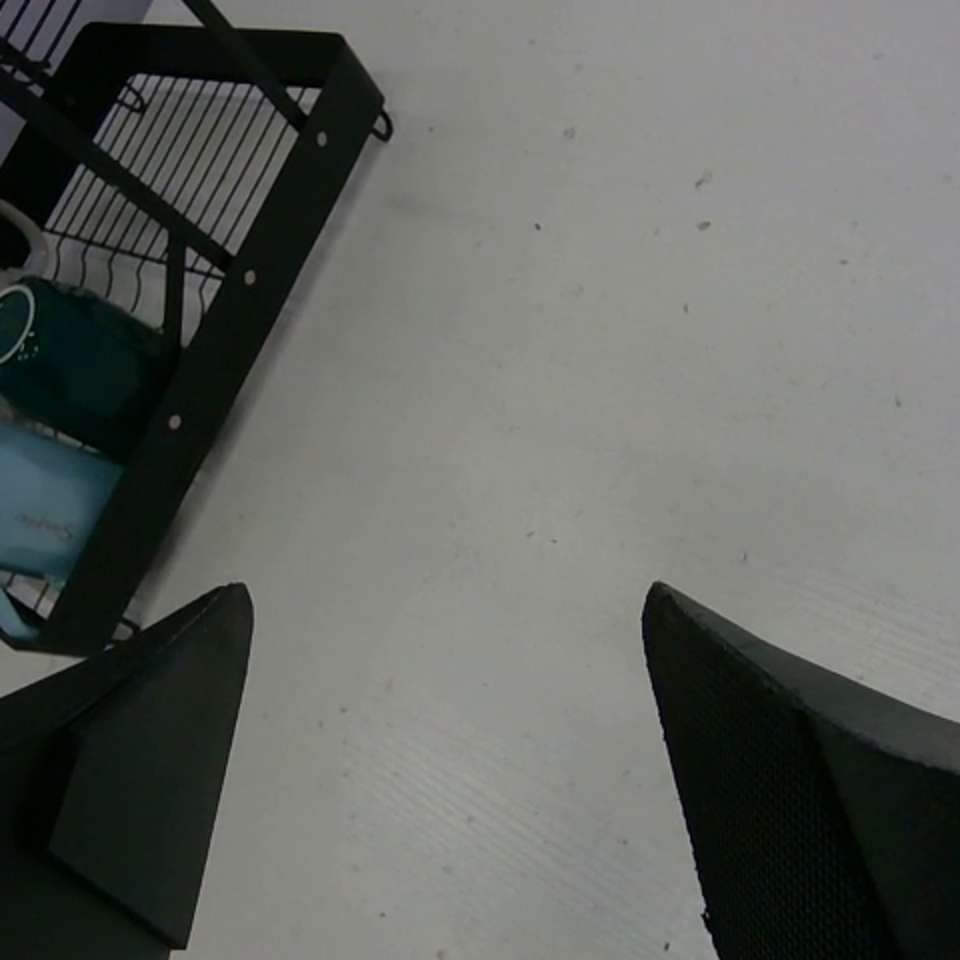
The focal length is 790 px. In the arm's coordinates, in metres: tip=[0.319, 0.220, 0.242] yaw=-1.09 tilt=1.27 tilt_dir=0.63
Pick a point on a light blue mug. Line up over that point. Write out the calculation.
Light blue mug: pixel (1, 495)
Where the gripper would land: (677, 699)
Error right in the picture ≈ -0.298 m
Error up in the picture ≈ 0.101 m
Picture right, in the arm's axes = (cos(yaw), sin(yaw)) = (cos(-1.09), sin(-1.09)) = (0.462, -0.887)
Picture up, in the arm's axes = (-sin(yaw), cos(yaw)) = (0.887, 0.462)
Move = error right × picture right + error up × picture up = -0.298 × (0.462, -0.887) + 0.101 × (0.887, 0.462) = (-0.048, 0.311) m
Target = tip + move = (0.319, 0.220) + (-0.048, 0.311) = (0.271, 0.531) m
Length of the move = √((-0.048)² + 0.311²) = 0.315 m
Lined up already (within 0.02 m)? 0.315 ≥ 0.02, so no
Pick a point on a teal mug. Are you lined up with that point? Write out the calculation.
Teal mug: pixel (67, 359)
Where the gripper would land: (677, 699)
Error right in the picture ≈ -0.265 m
Error up in the picture ≈ 0.170 m
Picture right, in the arm's axes = (cos(yaw), sin(yaw)) = (cos(-1.09), sin(-1.09)) = (0.462, -0.887)
Picture up, in the arm's axes = (-sin(yaw), cos(yaw)) = (0.887, 0.462)
Move = error right × picture right + error up × picture up = -0.265 × (0.462, -0.887) + 0.170 × (0.887, 0.462) = (0.028, 0.314) m
Target = tip + move = (0.319, 0.220) + (0.028, 0.314) = (0.347, 0.534) m
Length of the move = √(0.028² + 0.314²) = 0.315 m
Lined up (within 0.02 m)? 0.315 ≥ 0.02, so no
